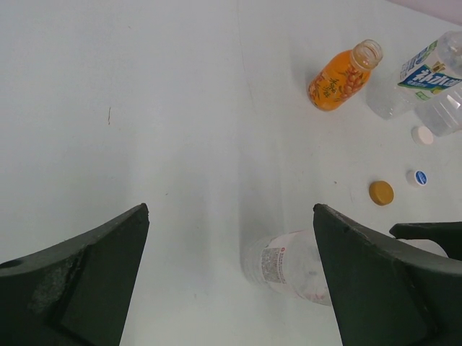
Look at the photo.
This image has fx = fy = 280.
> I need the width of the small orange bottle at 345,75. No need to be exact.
roughly 6 centimetres
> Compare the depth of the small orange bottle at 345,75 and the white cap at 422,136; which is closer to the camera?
the small orange bottle
